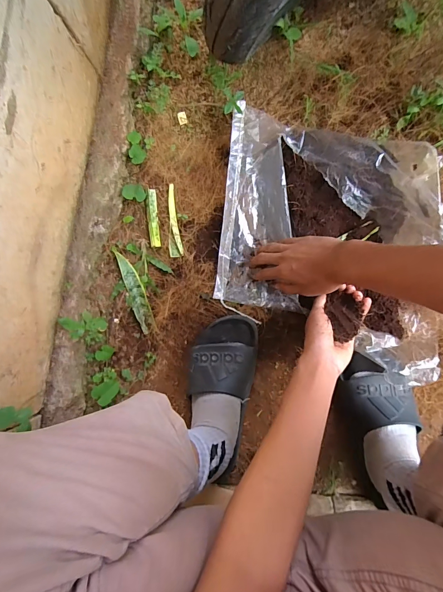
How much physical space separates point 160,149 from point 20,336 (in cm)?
40.0

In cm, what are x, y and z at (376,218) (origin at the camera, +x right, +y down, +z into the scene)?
(26.8, -13.3, 55.3)

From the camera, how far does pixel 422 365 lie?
0.52 metres

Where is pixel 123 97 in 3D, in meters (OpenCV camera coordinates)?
(-0.175, -0.355, 0.571)

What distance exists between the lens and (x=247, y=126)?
55.7cm

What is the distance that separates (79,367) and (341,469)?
1.668ft

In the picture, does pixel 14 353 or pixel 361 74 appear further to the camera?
pixel 361 74

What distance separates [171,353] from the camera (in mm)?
605

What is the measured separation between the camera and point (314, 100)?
56.4 centimetres

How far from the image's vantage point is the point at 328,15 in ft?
1.94

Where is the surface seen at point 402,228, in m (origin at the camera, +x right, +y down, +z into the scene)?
(0.316, -0.118, 0.558)

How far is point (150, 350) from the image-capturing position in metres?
0.61

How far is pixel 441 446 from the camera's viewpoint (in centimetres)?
38.3

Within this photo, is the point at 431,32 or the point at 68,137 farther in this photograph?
the point at 431,32

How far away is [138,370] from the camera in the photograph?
0.61 m

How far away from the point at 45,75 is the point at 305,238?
43.0cm

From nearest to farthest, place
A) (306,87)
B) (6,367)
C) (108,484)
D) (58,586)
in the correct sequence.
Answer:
(58,586) < (108,484) < (6,367) < (306,87)

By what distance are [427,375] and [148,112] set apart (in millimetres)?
665

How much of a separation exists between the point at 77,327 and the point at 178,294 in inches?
6.96

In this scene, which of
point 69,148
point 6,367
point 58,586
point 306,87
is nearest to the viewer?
point 58,586

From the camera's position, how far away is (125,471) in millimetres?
239

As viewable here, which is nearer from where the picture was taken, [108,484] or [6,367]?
[108,484]
